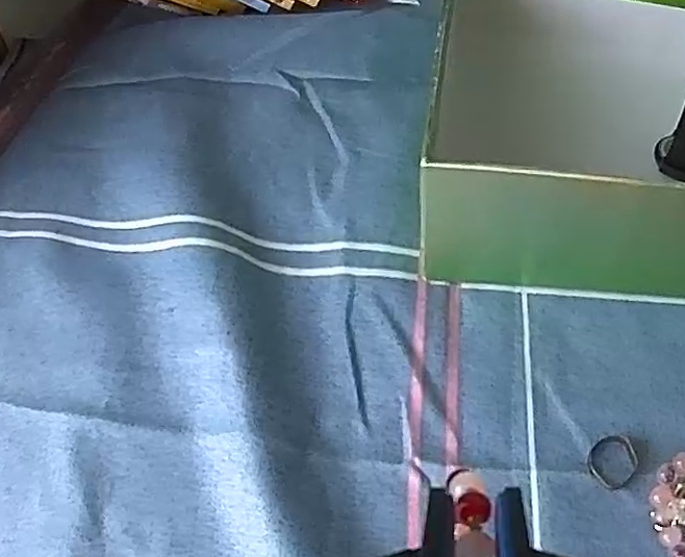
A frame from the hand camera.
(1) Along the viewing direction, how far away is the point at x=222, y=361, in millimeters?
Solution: 269 millimeters.
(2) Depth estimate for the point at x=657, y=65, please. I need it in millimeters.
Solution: 361 millimeters.
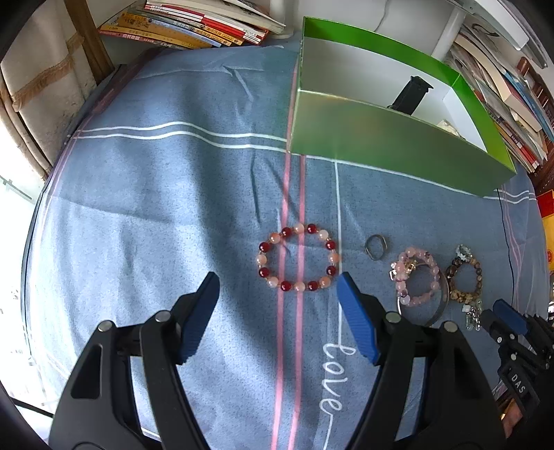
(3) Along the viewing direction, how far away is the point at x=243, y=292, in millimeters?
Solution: 149 millimeters.
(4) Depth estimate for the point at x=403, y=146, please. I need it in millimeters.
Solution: 154 millimeters.
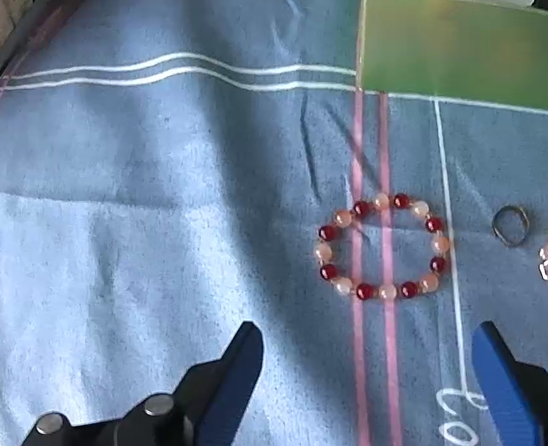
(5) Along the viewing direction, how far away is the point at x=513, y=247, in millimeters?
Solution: 168 millimeters.
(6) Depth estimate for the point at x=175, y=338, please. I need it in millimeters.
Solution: 182 millimeters.
